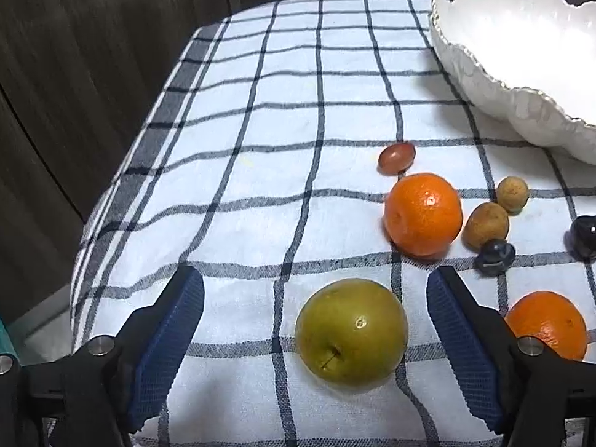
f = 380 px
[INFO] the orange at (423,208) est. width: 4.2 cm
[INFO] distance from camera to the green apple at (351,329): 13.5 cm
[INFO] viewer distance to the orange at (423,208): 18.2 cm
